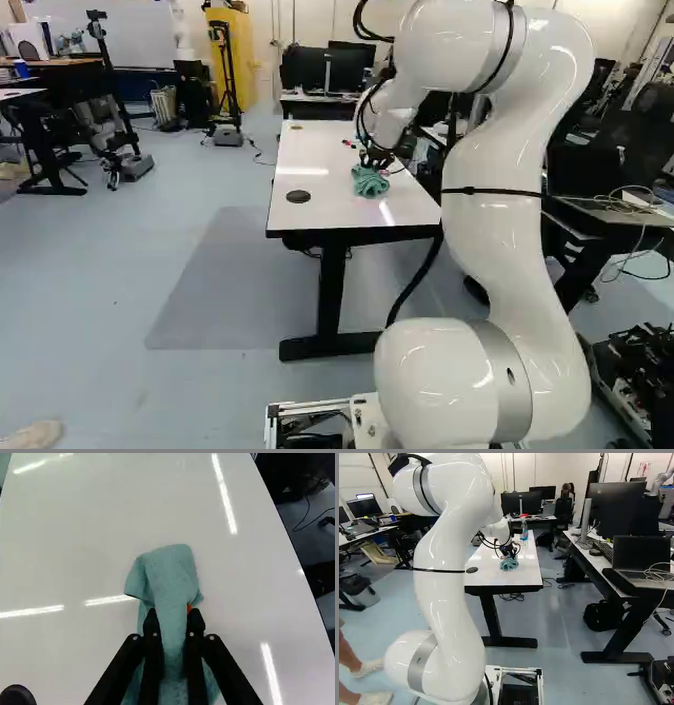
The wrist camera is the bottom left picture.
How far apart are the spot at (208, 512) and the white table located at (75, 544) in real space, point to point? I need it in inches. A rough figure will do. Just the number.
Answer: 10
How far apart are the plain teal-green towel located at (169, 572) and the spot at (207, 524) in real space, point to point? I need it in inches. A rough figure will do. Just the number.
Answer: 5
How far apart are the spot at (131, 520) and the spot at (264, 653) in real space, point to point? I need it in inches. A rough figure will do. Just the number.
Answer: 12
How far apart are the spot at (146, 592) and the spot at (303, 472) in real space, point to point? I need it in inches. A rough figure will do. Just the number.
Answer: 58
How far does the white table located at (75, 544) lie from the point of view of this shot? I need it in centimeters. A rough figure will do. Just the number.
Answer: 24
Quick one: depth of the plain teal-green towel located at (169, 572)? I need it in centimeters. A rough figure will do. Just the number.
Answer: 18
